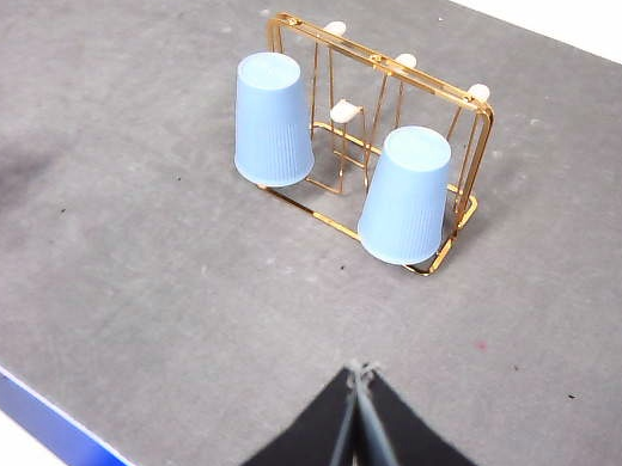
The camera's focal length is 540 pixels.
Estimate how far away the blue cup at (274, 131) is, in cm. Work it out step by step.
Physical size: about 11.6 cm
Endpoints: (274, 53), (274, 185)
Apparent size = 185 - 53 = 132 px
Distance from the camera = focal length * physical size / apparent size = 540 * 11.6 / 132 = 47.5 cm
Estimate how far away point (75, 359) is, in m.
0.476
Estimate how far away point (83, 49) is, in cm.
70.8
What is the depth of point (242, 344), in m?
0.495
